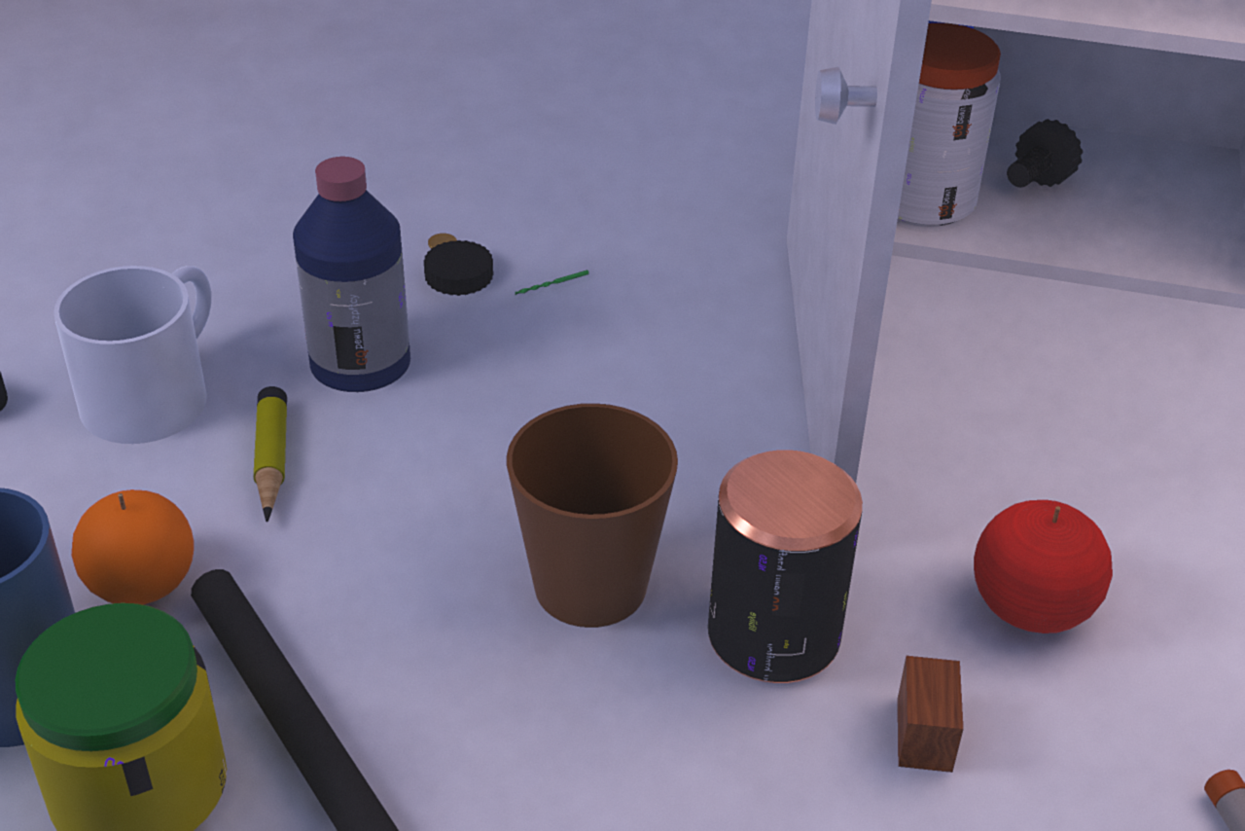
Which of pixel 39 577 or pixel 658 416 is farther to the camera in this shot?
pixel 658 416

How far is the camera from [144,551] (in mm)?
882

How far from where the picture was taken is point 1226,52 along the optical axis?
1.040 meters

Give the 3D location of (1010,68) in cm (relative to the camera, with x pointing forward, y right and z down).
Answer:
(129.7, 30.7, -27.5)

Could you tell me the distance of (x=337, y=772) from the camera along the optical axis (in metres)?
0.804

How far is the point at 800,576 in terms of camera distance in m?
0.827

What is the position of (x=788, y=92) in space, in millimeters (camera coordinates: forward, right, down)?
(1372, 139, -270)

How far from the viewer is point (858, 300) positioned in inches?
33.11

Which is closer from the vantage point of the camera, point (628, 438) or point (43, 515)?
point (43, 515)

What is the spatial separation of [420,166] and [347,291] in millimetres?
286

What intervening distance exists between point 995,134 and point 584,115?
331 mm

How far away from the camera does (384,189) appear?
1247mm

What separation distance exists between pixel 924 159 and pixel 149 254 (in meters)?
0.558

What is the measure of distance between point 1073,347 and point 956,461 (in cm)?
15.3

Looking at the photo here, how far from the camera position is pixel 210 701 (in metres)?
0.789

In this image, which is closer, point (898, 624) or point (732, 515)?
point (732, 515)

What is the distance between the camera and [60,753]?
0.744 metres
